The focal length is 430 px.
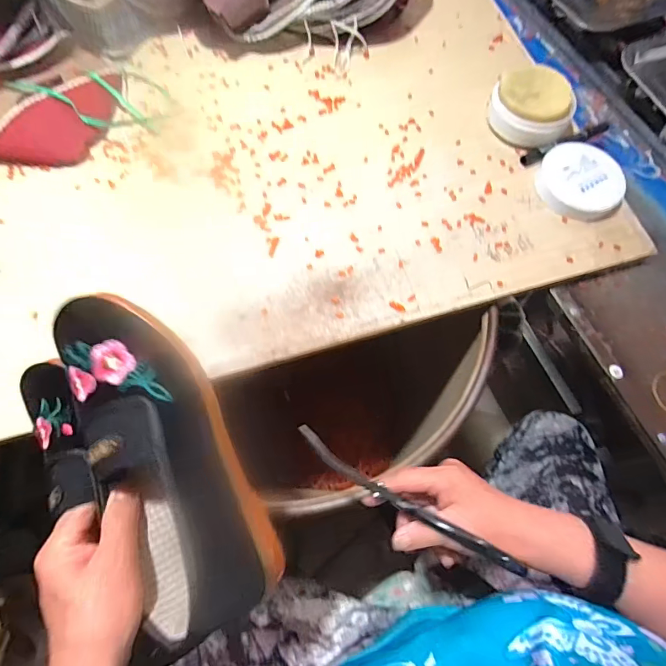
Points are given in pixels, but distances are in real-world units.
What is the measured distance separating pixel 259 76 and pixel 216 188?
0.662ft

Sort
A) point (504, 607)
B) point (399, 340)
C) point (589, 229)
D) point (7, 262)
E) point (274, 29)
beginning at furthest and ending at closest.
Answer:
point (399, 340) > point (274, 29) > point (589, 229) > point (7, 262) > point (504, 607)

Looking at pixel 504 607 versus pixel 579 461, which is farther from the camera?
pixel 579 461

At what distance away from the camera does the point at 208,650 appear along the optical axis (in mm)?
413

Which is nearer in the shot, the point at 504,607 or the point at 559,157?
the point at 504,607

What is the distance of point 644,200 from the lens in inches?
23.41

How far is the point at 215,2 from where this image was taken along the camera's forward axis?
0.533 meters

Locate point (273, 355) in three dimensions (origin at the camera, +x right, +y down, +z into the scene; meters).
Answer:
(-0.063, 0.023, 0.450)

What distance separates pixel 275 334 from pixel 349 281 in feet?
0.339

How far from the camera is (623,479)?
0.865 m

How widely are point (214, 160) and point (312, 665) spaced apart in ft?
1.814

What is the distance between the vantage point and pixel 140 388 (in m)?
0.267

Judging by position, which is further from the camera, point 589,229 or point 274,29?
point 274,29

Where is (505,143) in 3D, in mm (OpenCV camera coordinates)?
(230, -253, 569)

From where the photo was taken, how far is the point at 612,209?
524 mm

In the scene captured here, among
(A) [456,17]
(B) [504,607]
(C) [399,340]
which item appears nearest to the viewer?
(B) [504,607]

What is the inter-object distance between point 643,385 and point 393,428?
566 millimetres

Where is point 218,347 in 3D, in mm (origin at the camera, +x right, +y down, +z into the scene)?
(-121, 15, 453)

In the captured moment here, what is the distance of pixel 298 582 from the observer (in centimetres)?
47.3

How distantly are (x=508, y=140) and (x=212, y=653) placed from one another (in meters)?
0.678

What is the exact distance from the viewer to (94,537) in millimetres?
275

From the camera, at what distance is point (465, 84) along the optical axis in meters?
0.606

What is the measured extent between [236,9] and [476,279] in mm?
457
